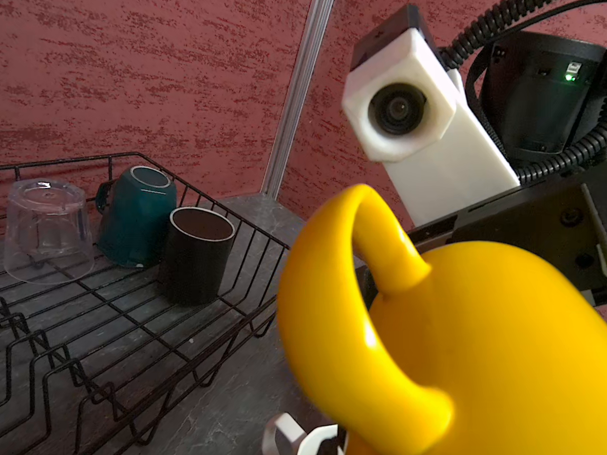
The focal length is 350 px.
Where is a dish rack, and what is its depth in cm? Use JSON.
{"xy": [18, 379], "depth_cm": 33.1}
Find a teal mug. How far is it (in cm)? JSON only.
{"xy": [134, 200], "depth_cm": 43.4}
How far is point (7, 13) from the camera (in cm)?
38.3
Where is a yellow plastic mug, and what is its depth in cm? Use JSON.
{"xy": [525, 454], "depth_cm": 4.9}
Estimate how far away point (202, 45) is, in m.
0.594
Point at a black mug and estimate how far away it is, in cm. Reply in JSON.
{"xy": [203, 231], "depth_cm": 45.0}
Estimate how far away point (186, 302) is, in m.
0.463
